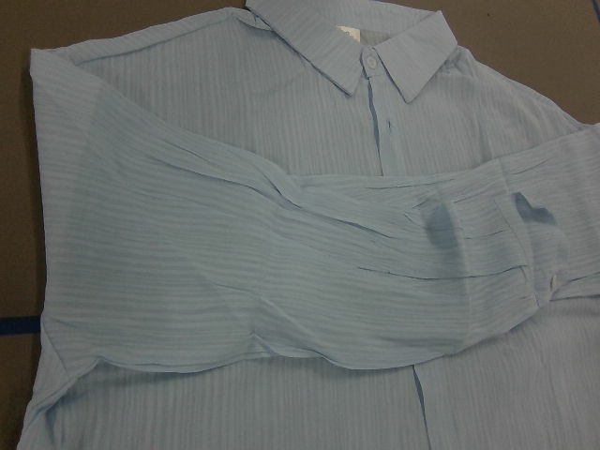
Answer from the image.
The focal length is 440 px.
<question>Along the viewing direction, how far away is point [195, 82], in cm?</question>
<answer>34.2 centimeters</answer>
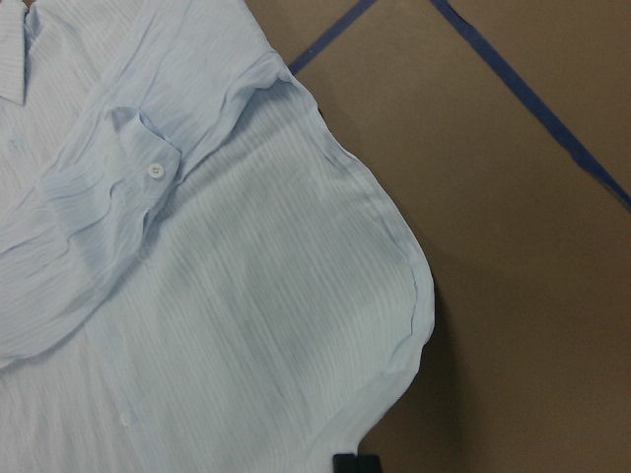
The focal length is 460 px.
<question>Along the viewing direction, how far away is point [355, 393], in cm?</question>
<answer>32.1 centimeters</answer>
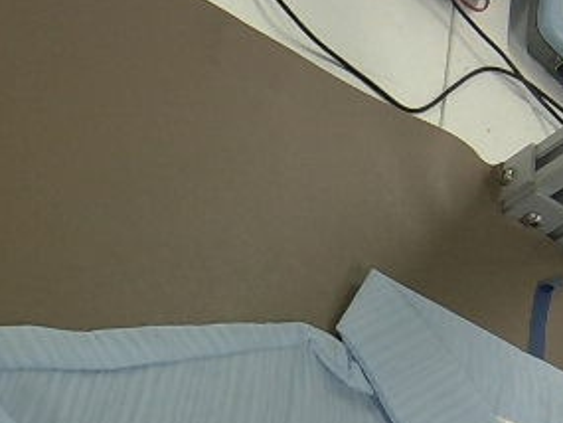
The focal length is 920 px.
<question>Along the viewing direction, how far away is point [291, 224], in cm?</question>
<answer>40.9 centimeters</answer>
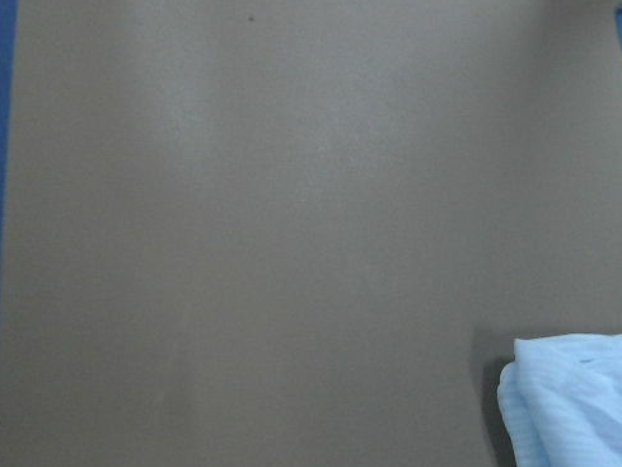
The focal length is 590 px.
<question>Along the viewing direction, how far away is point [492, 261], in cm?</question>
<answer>34.8 centimeters</answer>
